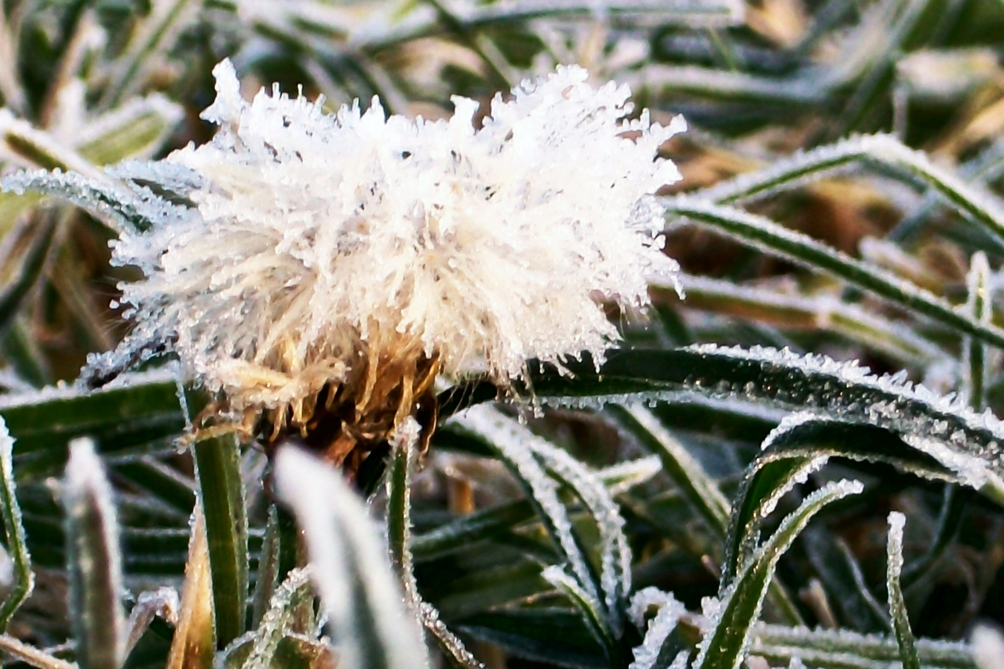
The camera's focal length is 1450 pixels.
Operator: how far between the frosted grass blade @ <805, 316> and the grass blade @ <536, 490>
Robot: 0.030 m.
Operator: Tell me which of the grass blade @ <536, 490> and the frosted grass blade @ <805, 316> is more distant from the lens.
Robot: The frosted grass blade.
